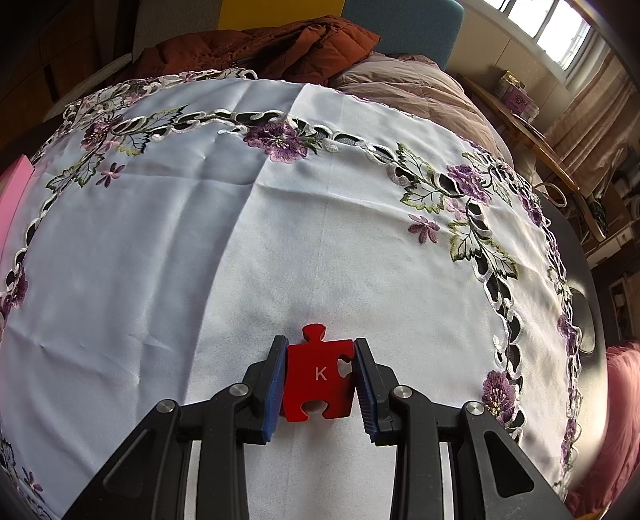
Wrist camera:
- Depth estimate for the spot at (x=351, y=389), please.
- 10.4cm
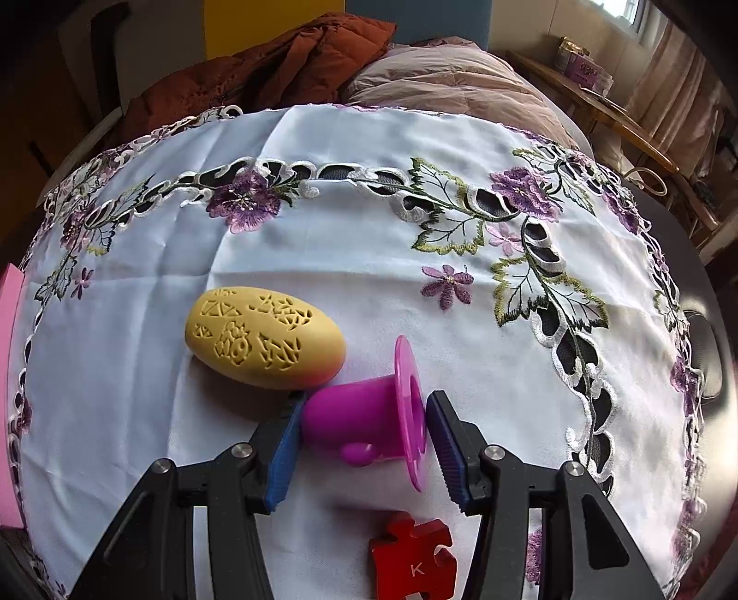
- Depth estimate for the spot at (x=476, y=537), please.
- 9.4cm
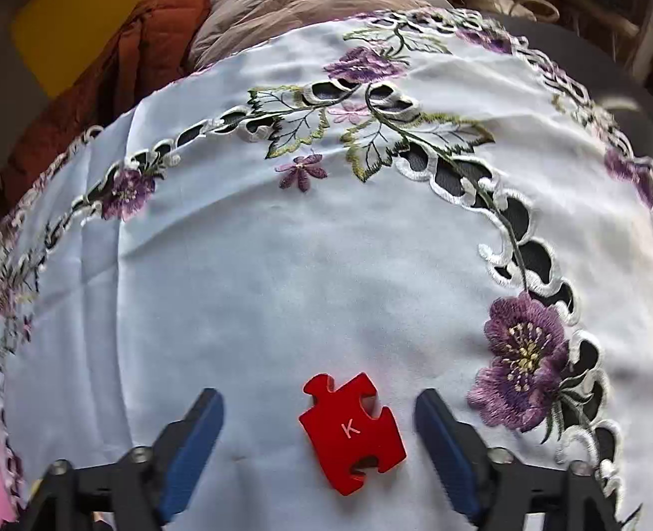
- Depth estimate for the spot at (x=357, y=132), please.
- 17.7cm
